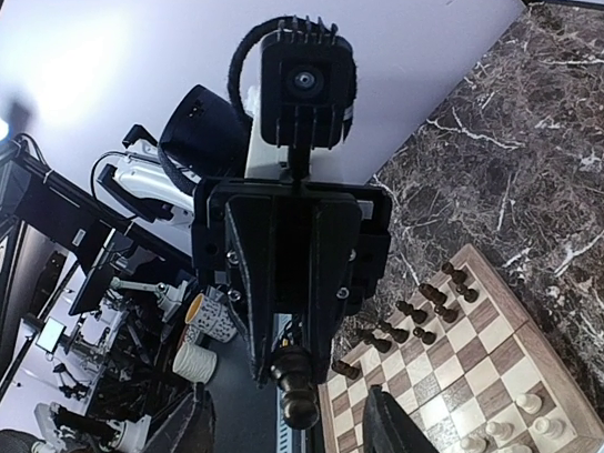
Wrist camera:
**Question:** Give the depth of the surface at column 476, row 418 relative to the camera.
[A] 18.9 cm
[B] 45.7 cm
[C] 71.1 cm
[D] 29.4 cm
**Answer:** D

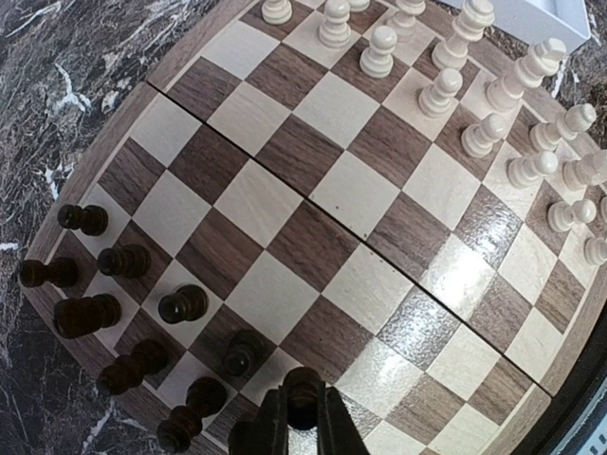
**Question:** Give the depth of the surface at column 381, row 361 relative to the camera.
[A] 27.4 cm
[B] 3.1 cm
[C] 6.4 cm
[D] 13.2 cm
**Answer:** D

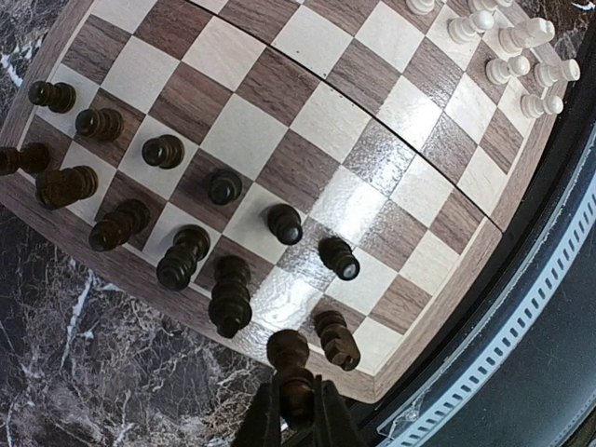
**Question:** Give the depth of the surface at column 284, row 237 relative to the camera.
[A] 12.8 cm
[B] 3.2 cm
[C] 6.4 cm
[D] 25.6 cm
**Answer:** A

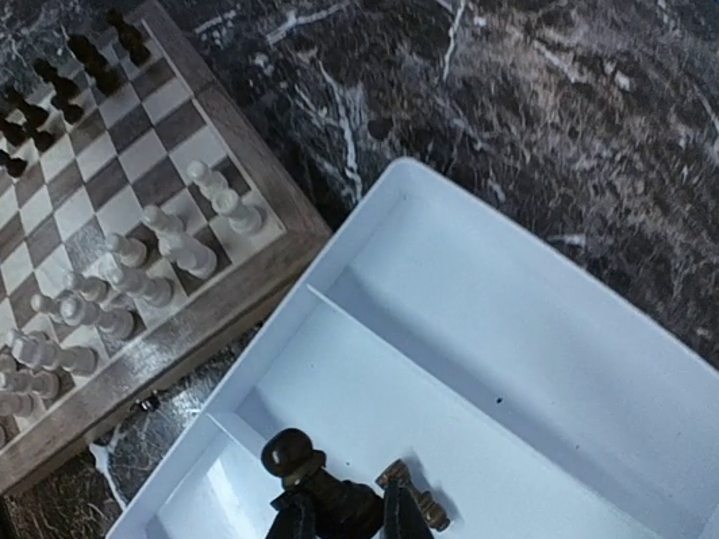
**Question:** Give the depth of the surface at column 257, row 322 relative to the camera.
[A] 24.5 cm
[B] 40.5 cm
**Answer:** A

